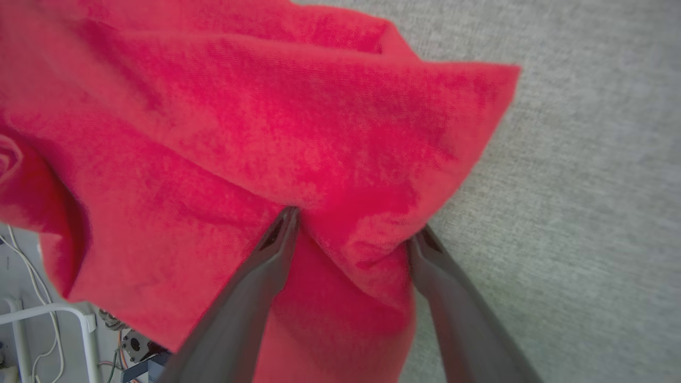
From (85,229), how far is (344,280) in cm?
14.7

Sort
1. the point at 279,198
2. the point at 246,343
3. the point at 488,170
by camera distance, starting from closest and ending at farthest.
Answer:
the point at 246,343
the point at 488,170
the point at 279,198

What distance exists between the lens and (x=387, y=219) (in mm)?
86

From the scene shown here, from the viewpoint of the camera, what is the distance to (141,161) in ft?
0.393

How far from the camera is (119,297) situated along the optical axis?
0.132 m

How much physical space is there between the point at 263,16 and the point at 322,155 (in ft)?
0.181

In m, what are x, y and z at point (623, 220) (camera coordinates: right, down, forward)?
(0.086, 0.009, 0.075)

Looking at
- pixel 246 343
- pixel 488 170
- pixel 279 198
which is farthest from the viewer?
pixel 279 198

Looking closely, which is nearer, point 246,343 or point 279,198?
point 246,343

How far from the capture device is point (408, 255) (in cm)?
9.4

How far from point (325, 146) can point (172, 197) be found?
3.17 inches

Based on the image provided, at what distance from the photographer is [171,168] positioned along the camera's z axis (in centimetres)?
12.0

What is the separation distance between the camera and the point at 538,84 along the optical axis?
7.7 centimetres

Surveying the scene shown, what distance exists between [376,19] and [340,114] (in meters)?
0.033

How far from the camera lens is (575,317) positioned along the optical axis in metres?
0.083

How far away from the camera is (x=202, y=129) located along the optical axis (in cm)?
10.6

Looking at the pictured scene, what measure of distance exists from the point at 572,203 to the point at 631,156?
2.0 cm

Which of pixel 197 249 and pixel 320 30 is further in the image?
pixel 197 249

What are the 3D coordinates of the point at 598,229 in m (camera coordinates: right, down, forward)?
(0.080, 0.012, 0.077)

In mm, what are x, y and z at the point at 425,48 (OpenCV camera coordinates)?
(29, -46, 85)

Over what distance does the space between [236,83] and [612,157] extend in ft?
0.412

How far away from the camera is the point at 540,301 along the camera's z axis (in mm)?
86
